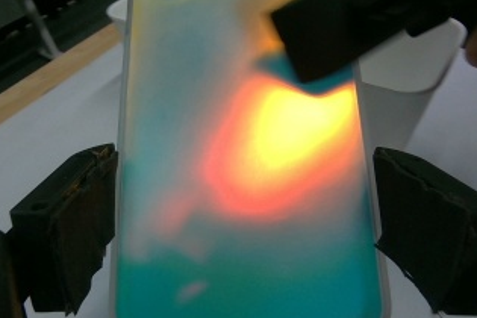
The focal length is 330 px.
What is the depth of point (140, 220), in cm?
8.5
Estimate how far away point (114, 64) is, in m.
0.42
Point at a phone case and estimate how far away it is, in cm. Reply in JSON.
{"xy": [246, 258], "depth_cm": 8.4}
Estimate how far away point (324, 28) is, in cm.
8.4
